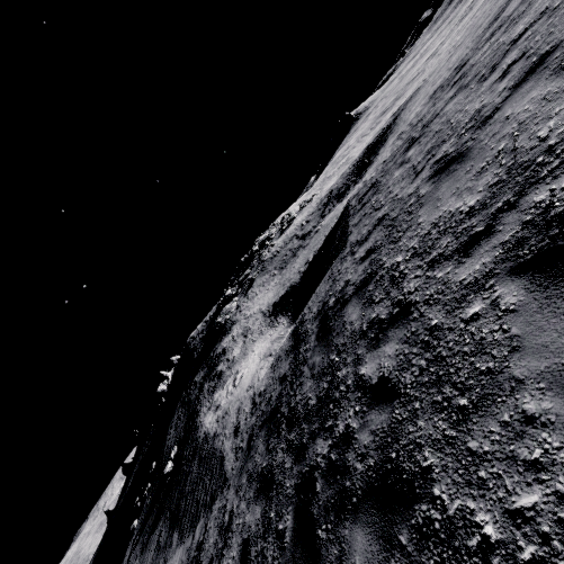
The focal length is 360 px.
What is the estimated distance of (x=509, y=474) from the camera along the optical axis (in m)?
2.13

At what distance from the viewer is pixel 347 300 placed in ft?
24.1

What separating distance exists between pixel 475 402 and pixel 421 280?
2150 mm

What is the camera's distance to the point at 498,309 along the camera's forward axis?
291 centimetres

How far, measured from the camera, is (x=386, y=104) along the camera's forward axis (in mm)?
45154

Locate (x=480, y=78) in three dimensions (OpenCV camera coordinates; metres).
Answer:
(4.13, -4.23, 7.20)

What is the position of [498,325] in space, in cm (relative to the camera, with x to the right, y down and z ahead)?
(175, 35, 280)

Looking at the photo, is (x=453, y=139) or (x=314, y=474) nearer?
(x=314, y=474)

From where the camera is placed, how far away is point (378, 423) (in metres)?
3.87

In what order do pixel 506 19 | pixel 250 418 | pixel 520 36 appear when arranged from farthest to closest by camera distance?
pixel 250 418 > pixel 506 19 > pixel 520 36

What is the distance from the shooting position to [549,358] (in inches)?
87.4

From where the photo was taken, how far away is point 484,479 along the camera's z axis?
7.50 feet

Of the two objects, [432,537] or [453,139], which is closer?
[432,537]

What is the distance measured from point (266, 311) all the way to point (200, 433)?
9127 mm

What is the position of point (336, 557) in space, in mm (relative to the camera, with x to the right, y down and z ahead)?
(535, 2668, 3488)

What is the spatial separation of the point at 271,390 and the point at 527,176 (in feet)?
27.8

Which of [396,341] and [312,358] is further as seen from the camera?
[312,358]

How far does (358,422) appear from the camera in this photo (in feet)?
14.2

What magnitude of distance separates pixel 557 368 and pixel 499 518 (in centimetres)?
96

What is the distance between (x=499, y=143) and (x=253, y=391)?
36.2 feet

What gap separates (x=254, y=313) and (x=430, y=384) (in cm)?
2401

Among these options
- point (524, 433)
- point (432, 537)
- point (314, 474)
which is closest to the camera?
point (524, 433)

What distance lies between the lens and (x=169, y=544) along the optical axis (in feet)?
43.8
